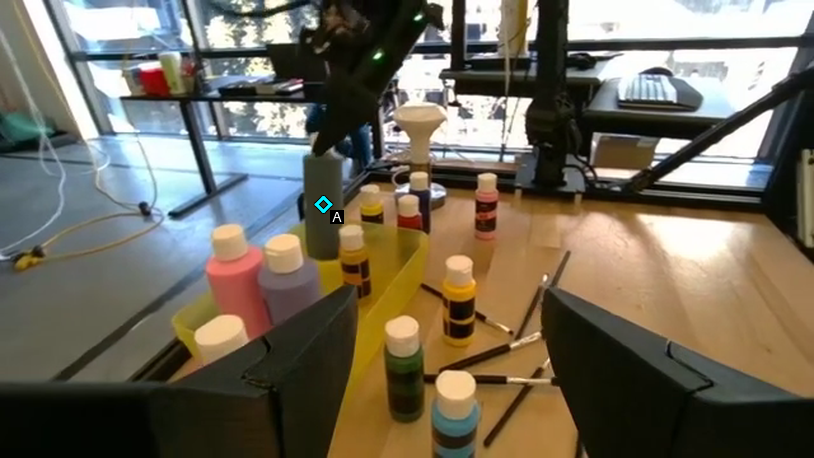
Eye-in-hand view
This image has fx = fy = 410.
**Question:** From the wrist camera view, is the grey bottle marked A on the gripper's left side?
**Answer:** yes

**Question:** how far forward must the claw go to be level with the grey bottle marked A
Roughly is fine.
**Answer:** 40 centimetres

